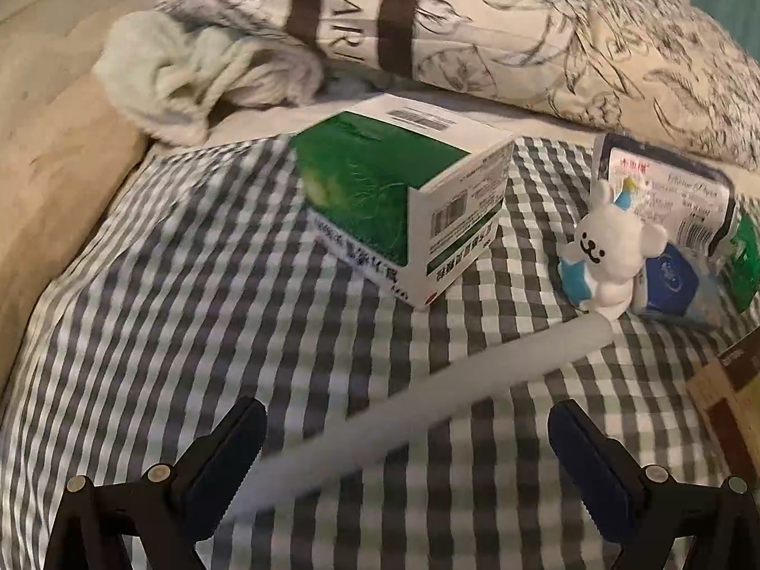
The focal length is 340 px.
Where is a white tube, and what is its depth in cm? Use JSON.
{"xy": [431, 401], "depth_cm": 14.8}
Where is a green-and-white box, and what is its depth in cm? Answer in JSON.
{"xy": [398, 201], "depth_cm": 13.3}
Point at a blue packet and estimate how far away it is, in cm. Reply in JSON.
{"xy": [671, 279], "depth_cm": 16.5}
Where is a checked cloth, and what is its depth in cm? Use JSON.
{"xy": [197, 312], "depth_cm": 17.9}
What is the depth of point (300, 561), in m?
0.106
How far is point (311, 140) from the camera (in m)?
0.151
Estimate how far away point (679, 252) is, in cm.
17.1
